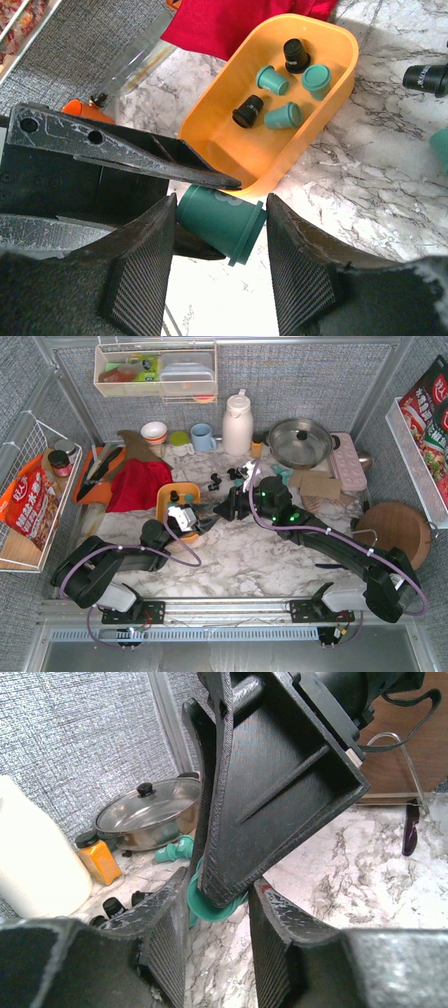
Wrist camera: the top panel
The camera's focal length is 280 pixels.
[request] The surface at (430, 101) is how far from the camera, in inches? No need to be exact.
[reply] I'd say 12 in.
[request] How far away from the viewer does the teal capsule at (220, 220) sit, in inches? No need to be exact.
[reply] Looks like 5 in.
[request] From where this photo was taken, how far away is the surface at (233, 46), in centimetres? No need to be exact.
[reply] Somewhere near 46 cm.
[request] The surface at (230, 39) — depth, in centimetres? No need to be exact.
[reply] Around 45 cm.
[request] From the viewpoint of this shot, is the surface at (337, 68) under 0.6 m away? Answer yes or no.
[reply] yes
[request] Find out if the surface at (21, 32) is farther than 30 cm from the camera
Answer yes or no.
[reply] yes
